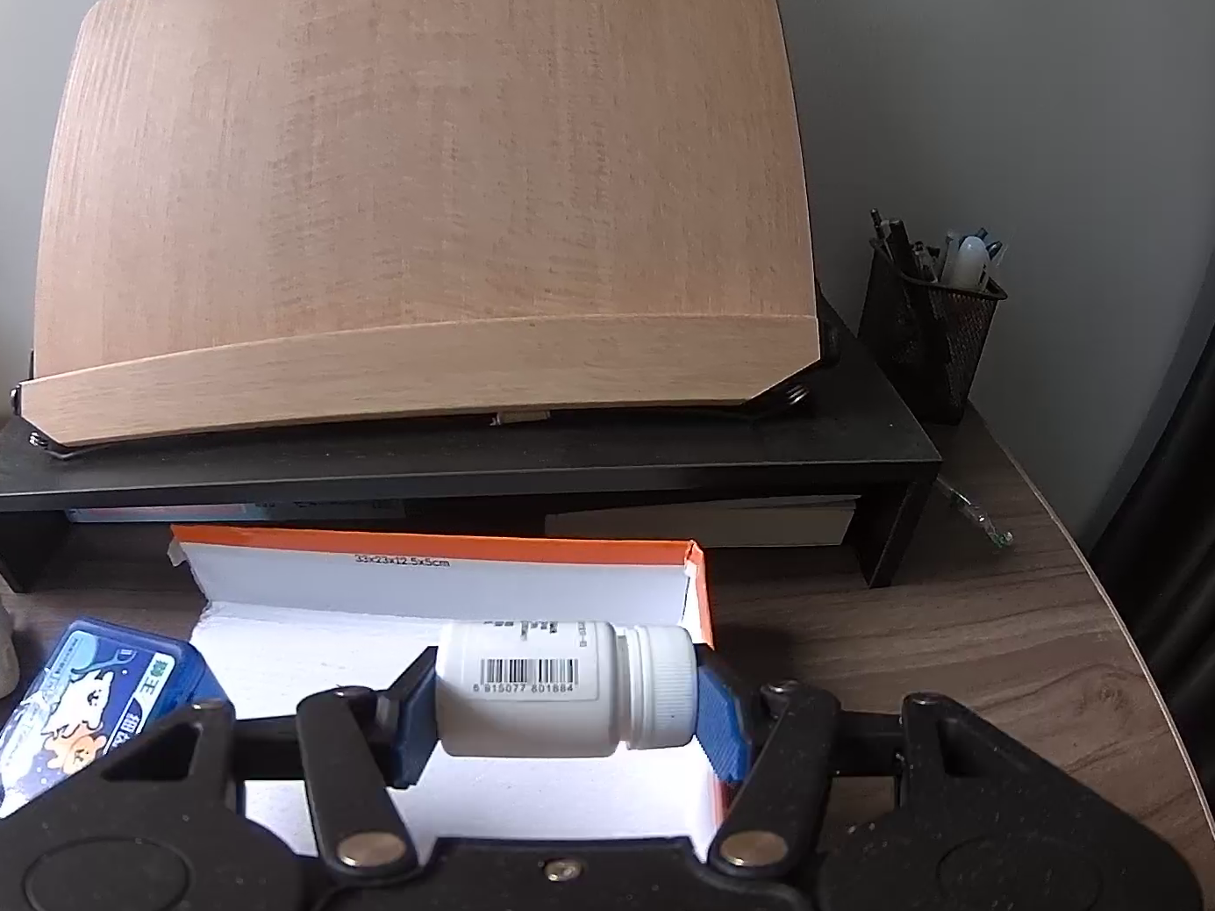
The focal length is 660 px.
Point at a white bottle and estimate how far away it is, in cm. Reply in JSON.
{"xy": [537, 690], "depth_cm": 12.0}
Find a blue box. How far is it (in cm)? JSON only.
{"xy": [108, 682], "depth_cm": 14.2}
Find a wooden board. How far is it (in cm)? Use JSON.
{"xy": [453, 115], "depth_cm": 24.3}
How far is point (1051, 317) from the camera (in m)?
0.409
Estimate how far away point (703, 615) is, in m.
0.214
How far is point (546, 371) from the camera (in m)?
0.244
